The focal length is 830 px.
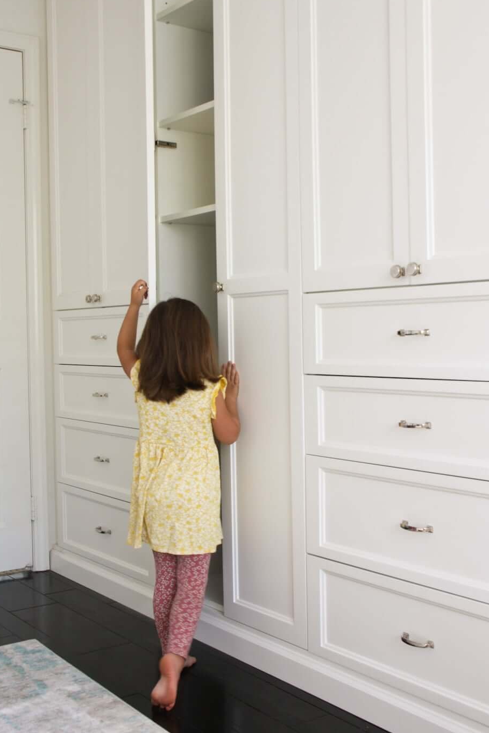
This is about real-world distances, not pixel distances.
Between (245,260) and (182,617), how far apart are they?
1.03 m

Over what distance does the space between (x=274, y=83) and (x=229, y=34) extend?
0.28 m

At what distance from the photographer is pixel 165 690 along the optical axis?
2.14 meters

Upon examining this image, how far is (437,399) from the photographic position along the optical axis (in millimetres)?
1860

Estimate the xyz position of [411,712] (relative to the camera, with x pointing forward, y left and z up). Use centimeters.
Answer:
(193, -39, -80)

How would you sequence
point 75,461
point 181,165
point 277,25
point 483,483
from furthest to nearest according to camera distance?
point 75,461, point 181,165, point 277,25, point 483,483

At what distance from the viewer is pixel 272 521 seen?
2356 millimetres

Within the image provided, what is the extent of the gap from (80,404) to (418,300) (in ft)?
5.81

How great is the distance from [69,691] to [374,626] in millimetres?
907

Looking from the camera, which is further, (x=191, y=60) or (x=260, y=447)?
(x=191, y=60)

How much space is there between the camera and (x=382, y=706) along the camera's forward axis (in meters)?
2.00

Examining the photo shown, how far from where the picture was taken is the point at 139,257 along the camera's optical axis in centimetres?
283

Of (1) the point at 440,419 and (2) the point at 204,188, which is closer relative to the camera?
(1) the point at 440,419

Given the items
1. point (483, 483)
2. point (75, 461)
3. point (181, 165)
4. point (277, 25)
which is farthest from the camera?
point (75, 461)

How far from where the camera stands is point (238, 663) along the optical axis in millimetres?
2447

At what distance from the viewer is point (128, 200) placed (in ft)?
9.48

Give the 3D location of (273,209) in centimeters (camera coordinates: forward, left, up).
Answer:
(231, -8, 44)

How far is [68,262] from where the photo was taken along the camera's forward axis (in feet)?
10.9

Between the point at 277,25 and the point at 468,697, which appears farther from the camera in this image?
the point at 277,25

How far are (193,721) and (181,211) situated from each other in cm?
160

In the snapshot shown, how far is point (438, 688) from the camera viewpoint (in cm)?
188

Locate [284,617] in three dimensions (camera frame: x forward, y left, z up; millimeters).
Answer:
(2329, -112, -704)

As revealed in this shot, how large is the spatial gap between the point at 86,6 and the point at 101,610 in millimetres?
2252
